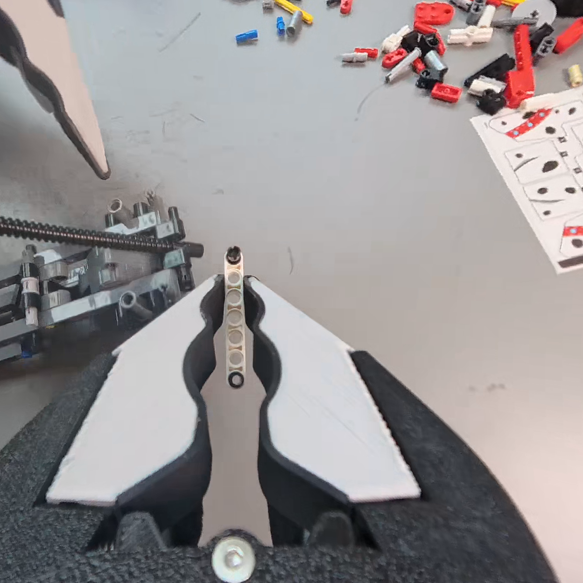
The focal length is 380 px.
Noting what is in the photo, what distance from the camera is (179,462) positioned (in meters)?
0.064

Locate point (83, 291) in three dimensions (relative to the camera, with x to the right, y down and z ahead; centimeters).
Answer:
(-10.1, 0.1, 16.7)

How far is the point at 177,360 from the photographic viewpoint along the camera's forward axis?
88 millimetres

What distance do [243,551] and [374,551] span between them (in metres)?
0.019

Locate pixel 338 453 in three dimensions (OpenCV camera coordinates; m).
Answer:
(0.008, 0.031, 0.071)

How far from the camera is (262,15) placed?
0.959 ft

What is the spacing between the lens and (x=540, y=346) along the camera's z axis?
20.7 centimetres

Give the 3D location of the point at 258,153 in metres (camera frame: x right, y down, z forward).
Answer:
(-0.025, -0.088, 0.250)

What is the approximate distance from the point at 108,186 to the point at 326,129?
14.8 centimetres

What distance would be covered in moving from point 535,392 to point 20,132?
1.192 feet

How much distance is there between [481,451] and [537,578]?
0.480 ft

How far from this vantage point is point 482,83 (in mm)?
256

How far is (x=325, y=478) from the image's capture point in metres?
0.066

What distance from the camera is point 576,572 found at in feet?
0.563

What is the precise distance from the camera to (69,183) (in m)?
0.244

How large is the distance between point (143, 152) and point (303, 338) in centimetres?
21.2

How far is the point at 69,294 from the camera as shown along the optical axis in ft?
0.553
